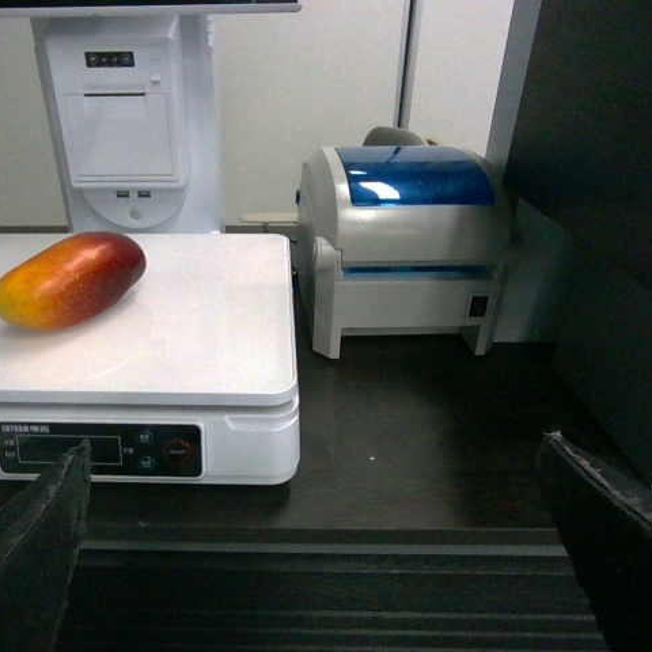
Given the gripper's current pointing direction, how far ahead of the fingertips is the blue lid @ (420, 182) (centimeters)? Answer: approx. 40.7cm
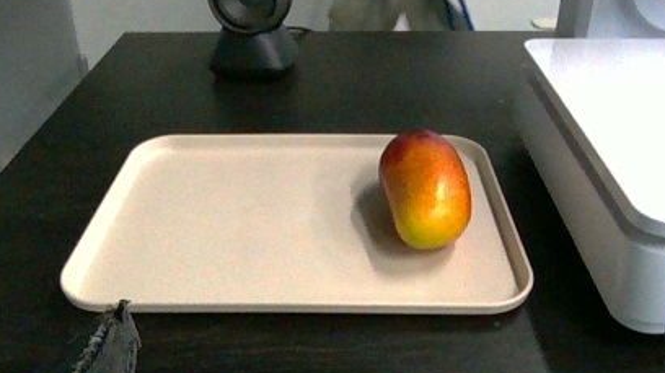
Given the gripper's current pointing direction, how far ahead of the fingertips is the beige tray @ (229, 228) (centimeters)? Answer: approx. 32.3cm
